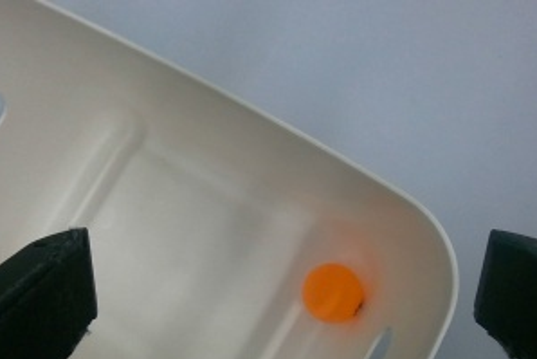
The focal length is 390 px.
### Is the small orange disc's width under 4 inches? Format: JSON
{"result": true}

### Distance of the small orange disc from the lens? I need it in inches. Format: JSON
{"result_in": 10.5}

